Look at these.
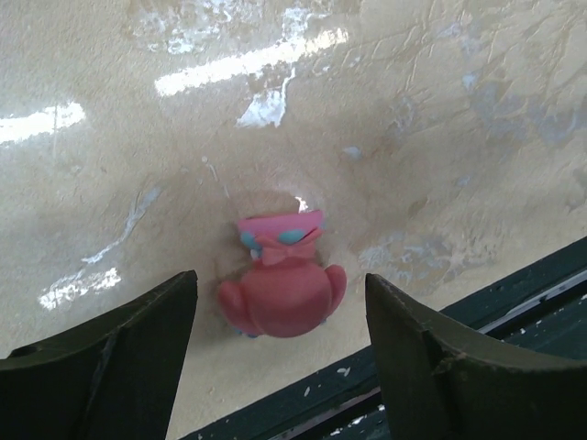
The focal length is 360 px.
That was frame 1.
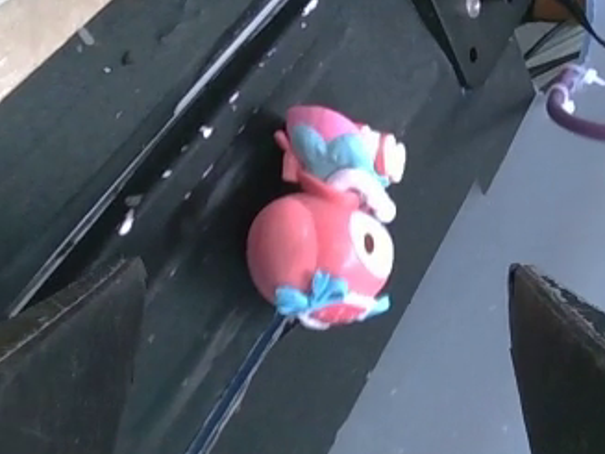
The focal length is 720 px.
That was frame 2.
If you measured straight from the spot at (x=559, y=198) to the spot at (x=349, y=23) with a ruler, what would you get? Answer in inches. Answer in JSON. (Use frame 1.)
{"answer_in": 6.8}
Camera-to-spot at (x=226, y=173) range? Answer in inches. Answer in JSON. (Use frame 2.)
{"answer_in": 8.0}
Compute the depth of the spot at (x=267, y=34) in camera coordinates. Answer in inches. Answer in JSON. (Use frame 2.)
{"answer_in": 8.5}
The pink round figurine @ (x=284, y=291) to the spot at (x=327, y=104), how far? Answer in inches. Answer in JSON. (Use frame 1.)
{"answer_in": 3.5}
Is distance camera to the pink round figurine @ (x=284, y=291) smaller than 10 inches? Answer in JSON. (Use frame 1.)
{"answer": true}
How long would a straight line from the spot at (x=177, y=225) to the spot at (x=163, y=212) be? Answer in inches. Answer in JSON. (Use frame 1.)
{"answer_in": 0.3}
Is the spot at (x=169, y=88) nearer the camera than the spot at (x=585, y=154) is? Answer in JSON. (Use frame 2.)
{"answer": true}
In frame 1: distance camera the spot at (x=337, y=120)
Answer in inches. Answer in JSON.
{"answer_in": 6.8}
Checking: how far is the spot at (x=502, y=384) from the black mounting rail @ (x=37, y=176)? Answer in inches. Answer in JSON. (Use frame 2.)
{"answer_in": 9.4}
